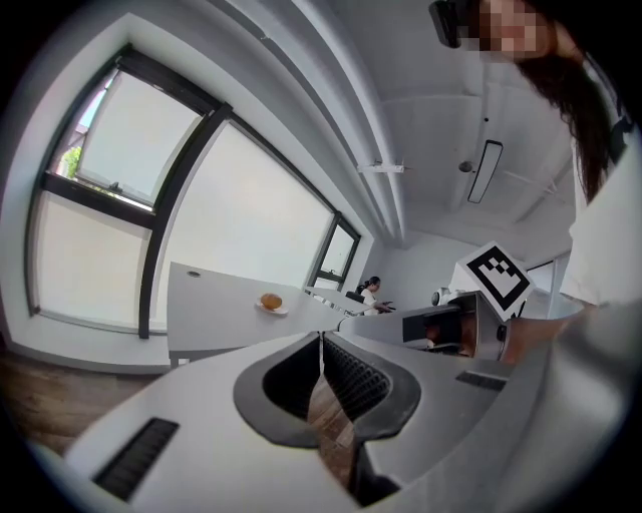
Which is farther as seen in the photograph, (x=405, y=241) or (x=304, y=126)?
(x=405, y=241)

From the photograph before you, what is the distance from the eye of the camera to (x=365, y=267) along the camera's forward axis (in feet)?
8.327

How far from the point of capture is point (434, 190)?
253.6 cm

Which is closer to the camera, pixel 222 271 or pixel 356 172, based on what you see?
pixel 222 271

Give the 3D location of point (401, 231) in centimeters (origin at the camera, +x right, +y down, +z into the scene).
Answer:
(129.8, -41.7, 225.6)

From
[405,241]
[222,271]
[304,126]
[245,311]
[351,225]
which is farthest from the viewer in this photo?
[405,241]

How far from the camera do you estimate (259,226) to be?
125.9 cm

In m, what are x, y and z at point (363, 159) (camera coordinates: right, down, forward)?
(0.363, -0.839, 1.138)

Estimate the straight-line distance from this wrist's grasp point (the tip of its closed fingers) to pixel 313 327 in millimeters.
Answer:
541

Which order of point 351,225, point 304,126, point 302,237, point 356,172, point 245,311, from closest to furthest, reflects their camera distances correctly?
point 245,311 → point 304,126 → point 356,172 → point 302,237 → point 351,225

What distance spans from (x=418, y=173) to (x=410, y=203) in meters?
0.915

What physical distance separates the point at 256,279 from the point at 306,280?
2.316 ft

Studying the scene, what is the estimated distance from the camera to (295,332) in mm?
496

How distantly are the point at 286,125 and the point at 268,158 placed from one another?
0.383m

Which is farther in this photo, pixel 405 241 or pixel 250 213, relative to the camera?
pixel 405 241

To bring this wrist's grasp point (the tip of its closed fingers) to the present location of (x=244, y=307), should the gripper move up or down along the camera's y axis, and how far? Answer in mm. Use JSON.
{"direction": "down", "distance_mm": 133}

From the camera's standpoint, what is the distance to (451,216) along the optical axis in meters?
2.638

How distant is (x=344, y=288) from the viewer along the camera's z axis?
2.563 metres

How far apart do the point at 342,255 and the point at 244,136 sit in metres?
2.025

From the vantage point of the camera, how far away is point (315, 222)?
1794 mm

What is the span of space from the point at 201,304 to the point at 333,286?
2.224 meters

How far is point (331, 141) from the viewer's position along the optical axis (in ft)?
3.629

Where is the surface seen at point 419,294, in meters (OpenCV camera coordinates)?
(1.970, 0.727, 2.678)

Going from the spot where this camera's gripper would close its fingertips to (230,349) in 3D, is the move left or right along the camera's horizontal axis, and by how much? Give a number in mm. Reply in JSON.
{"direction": "left", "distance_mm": 214}

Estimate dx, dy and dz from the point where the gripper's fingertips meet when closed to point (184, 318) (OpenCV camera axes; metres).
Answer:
(-0.353, 0.099, 0.180)

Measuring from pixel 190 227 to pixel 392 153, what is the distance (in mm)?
1561

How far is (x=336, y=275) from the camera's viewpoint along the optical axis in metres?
2.447
